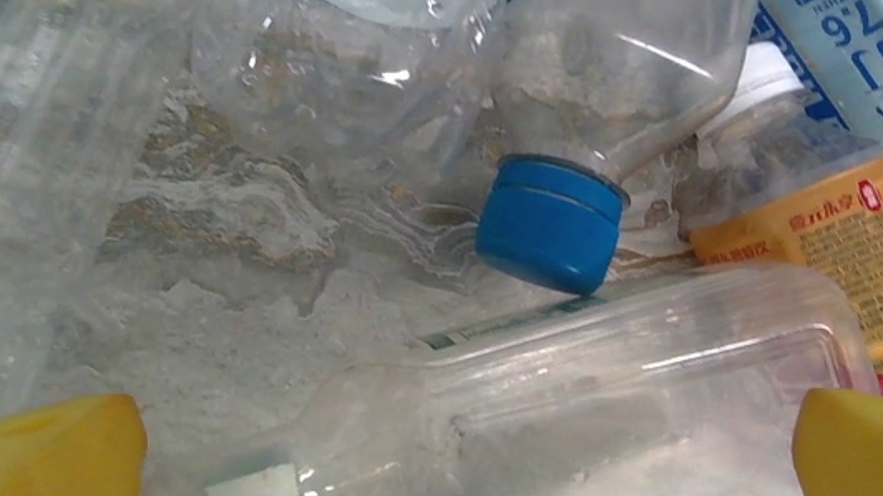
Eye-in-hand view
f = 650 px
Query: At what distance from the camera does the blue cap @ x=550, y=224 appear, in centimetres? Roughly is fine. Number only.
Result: 14
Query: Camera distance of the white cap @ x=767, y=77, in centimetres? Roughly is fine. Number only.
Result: 17
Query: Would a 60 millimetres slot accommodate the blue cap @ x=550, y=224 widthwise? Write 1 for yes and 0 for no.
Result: 1
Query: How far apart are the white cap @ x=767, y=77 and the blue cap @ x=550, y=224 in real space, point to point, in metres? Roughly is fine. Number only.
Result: 0.08
